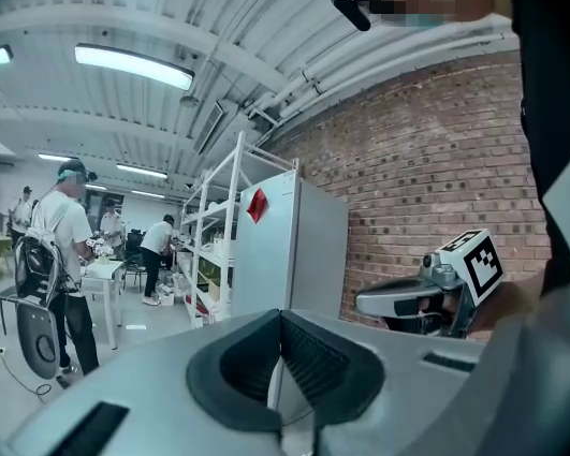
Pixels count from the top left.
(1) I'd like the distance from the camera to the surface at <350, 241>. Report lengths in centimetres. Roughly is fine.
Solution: 110 cm.
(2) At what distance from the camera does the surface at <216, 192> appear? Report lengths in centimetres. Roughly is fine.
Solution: 222 cm.
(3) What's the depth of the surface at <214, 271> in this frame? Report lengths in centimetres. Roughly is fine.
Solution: 183 cm.
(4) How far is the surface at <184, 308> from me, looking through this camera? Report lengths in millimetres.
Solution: 2081 mm.
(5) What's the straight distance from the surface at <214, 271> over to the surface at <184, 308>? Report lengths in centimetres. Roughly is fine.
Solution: 102 cm.
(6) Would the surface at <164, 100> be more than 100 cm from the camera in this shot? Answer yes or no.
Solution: Yes.
